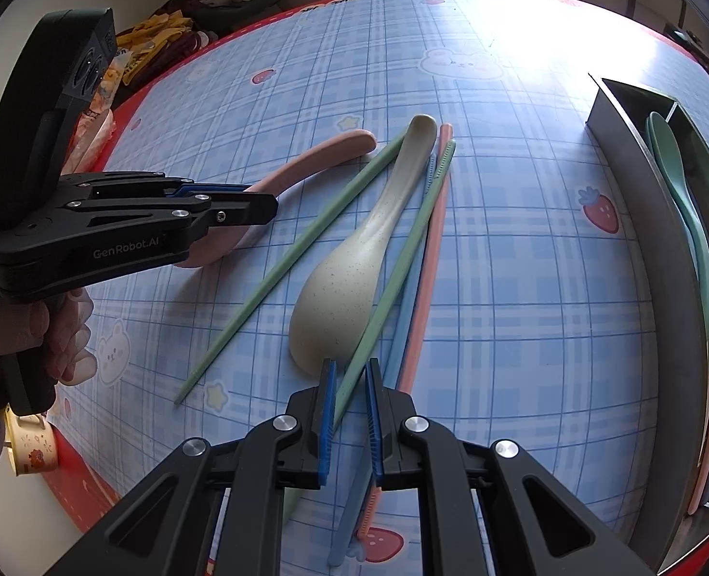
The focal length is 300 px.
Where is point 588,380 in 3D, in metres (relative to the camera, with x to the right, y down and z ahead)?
(0.108, 0.042, 0.100)

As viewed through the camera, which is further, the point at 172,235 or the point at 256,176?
the point at 256,176

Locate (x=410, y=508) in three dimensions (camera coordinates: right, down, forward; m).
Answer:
(0.026, 0.101, 0.106)

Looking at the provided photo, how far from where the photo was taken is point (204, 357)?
0.505 ft

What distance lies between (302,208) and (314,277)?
2.13 inches

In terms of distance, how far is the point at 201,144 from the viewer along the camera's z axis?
223 millimetres

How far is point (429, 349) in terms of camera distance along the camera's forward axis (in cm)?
12.6

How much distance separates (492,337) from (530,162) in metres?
0.102

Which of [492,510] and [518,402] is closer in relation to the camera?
[492,510]

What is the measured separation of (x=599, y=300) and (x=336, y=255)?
132 mm

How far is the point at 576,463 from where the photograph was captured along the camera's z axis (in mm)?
89

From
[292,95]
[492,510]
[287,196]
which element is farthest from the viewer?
[292,95]

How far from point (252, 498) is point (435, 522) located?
0.038m

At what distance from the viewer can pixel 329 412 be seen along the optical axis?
0.282 feet

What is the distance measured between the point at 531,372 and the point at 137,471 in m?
0.271

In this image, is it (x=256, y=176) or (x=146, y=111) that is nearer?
(x=256, y=176)

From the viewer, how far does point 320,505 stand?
11.6cm

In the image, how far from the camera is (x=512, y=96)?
0.494 ft

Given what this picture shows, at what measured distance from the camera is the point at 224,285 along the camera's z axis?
0.547 ft

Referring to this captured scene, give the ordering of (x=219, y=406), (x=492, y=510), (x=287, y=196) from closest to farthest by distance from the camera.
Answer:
(x=492, y=510) → (x=219, y=406) → (x=287, y=196)

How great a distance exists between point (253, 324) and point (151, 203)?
8.3cm

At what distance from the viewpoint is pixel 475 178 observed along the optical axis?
0.142 meters

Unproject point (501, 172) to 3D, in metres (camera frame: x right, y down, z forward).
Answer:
(0.080, -0.063, 0.139)
